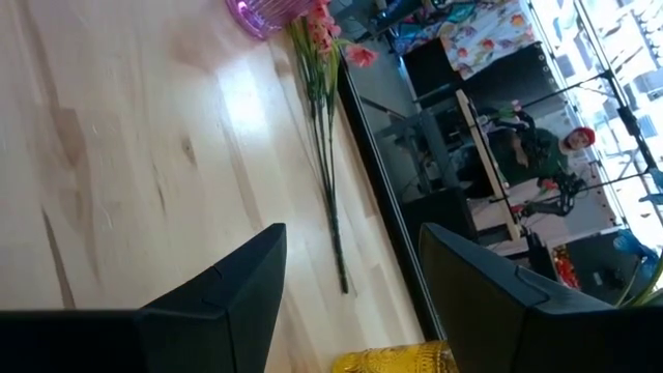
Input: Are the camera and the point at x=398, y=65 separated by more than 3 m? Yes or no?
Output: yes
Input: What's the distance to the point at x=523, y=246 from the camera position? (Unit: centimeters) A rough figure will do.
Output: I'd estimate 285 cm.
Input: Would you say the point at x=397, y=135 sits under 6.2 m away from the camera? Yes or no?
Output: yes
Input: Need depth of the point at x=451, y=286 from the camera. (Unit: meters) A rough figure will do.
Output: Estimated at 0.09 m.
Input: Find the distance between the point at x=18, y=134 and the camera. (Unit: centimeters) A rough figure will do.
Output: The point at x=18, y=134 sits about 15 cm away.
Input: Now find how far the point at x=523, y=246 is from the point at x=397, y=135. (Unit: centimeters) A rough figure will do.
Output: Around 145 cm, point to point.
